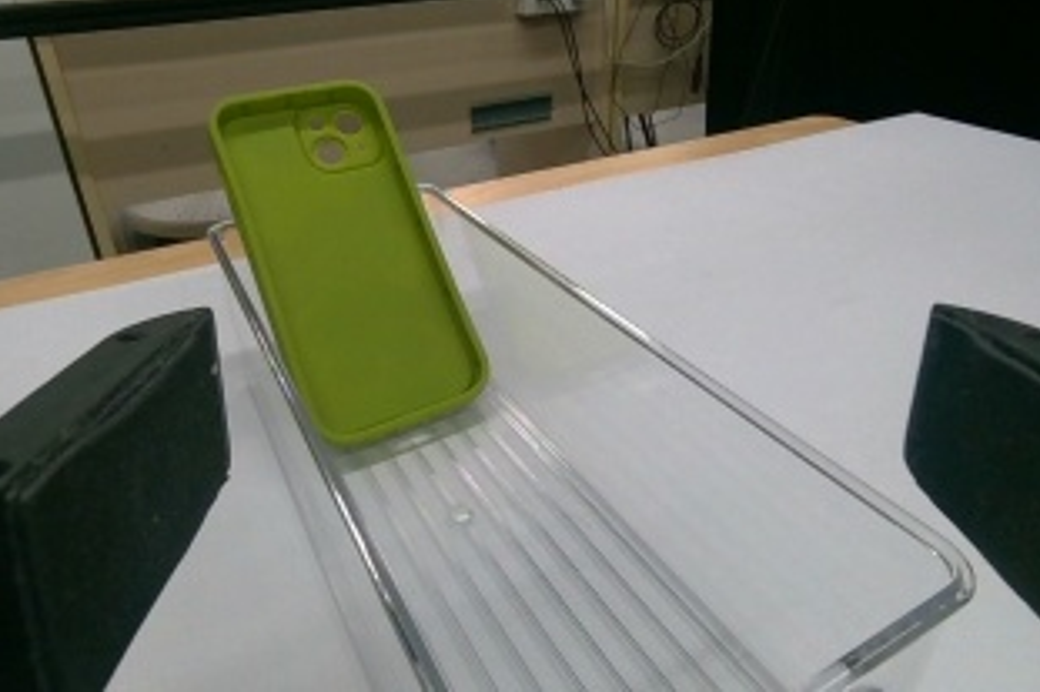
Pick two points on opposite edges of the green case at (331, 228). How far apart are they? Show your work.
True size ≈ 15.3 cm
Opposite edges: (276, 91), (410, 423)
Size in pixels = √((410 - 276)² + (423 - 91)²) = 358 px
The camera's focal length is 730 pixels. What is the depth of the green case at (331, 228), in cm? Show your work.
Depth = focal length · true size / size in pixels = 730 · 15.3 / 358 = 31.2 cm
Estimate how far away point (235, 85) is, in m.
1.374
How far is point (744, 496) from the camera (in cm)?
18.8
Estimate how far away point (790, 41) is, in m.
1.428
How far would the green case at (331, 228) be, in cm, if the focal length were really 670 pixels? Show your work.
Depth = focal length · true size / size in pixels = 670 · 15.3 / 358 = 28.6 cm
